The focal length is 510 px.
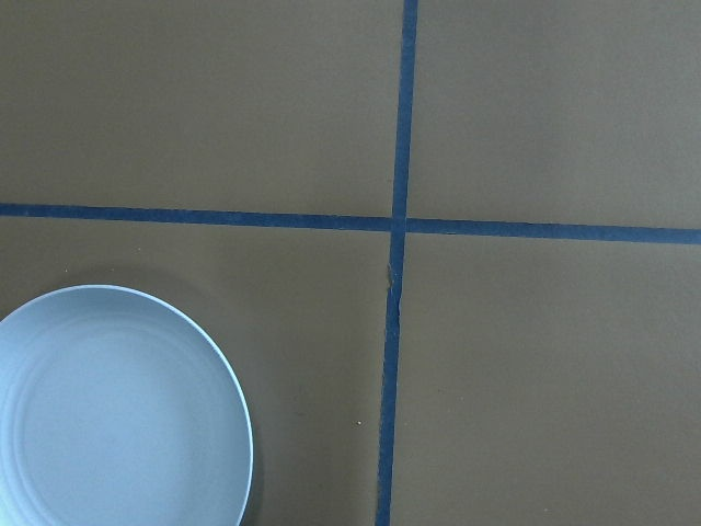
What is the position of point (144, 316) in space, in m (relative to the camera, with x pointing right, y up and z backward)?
(-0.151, -0.040, -0.369)

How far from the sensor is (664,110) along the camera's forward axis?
0.346 m

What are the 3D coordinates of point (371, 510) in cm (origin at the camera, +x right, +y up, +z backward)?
(1.4, -17.7, -36.0)

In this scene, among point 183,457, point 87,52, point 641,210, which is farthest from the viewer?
point 87,52

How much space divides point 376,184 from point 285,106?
0.294ft

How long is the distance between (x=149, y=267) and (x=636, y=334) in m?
0.352

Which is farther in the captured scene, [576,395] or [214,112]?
[214,112]

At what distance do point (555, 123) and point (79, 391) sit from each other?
0.399 metres

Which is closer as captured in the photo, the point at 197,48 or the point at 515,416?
the point at 515,416

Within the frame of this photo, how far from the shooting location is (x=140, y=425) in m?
0.376

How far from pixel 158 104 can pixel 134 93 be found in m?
0.022

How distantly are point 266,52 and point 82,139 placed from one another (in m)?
0.159

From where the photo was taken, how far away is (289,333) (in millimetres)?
370

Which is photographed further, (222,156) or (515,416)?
(222,156)

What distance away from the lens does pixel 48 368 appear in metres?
0.380

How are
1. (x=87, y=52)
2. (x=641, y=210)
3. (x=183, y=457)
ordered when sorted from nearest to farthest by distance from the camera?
(x=641, y=210), (x=183, y=457), (x=87, y=52)

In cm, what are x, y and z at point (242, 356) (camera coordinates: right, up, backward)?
(-8.1, -7.0, -37.4)

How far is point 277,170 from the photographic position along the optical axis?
0.375 metres

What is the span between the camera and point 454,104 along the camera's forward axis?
1.187 ft

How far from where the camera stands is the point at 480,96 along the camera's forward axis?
0.360 meters

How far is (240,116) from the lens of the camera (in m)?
0.379

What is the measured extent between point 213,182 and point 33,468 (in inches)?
10.10

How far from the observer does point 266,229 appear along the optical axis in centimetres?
37.4
